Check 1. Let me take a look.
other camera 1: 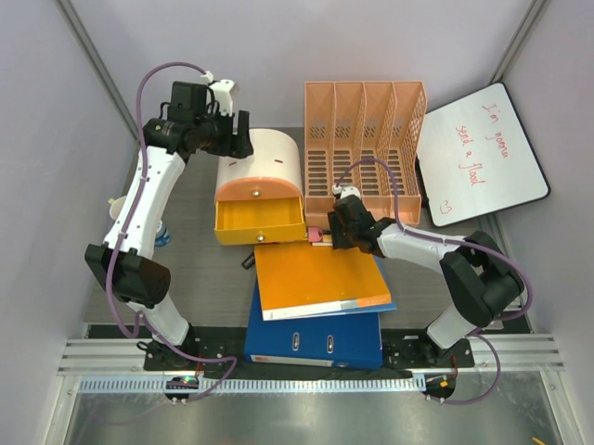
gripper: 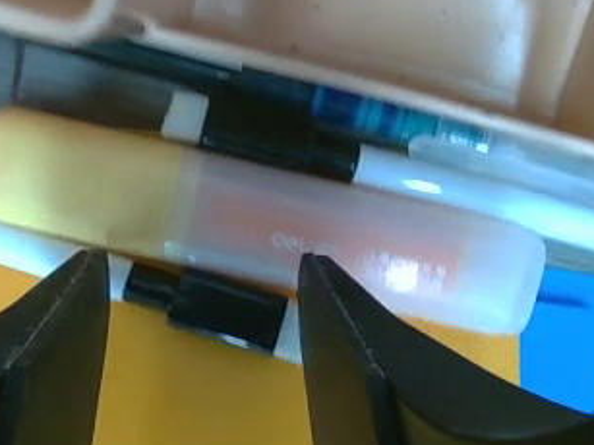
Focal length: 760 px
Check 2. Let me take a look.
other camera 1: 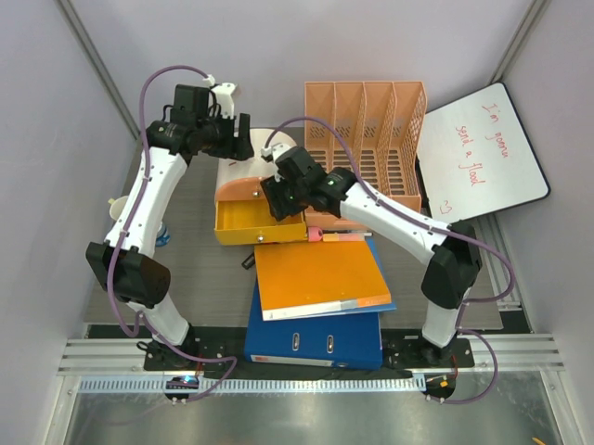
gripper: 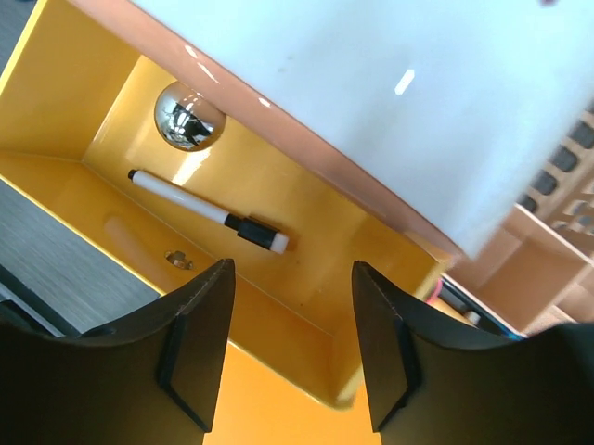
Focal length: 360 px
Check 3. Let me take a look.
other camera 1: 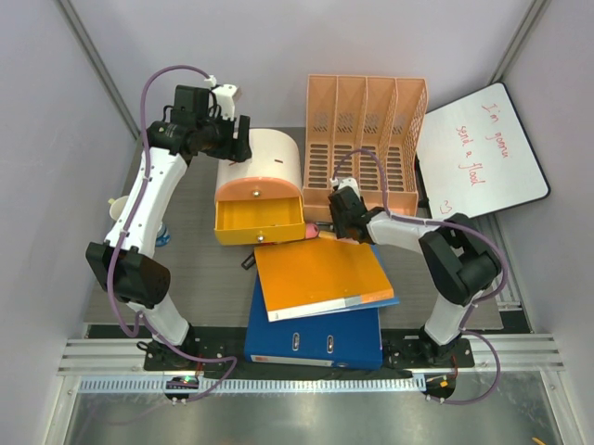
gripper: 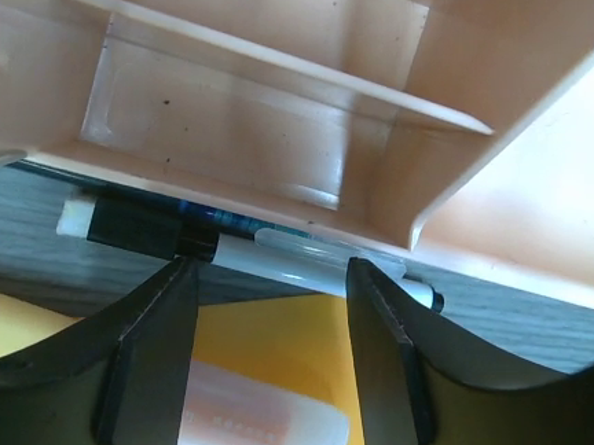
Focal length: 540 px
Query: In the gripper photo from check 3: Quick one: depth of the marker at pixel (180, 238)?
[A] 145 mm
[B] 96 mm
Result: [A]
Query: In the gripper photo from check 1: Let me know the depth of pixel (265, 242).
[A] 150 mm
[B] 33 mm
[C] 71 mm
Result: [A]
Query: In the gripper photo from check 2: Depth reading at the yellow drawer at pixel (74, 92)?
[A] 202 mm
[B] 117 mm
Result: [A]
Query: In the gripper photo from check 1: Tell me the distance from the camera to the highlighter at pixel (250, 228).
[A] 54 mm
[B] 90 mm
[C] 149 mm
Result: [C]
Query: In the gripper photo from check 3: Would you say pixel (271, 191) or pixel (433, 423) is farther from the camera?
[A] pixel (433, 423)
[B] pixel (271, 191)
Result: [B]
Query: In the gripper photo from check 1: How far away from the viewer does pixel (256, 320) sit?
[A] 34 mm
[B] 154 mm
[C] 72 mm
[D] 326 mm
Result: [B]
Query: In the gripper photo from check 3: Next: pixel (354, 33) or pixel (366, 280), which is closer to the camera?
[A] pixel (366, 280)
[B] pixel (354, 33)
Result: [A]
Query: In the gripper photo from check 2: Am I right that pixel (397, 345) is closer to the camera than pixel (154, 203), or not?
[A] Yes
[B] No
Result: [A]
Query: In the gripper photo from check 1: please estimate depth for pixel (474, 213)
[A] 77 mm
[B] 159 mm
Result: [B]
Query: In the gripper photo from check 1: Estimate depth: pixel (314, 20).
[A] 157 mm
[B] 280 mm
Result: [A]
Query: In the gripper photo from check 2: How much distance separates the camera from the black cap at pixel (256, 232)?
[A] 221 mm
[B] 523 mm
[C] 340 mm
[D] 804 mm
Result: [A]
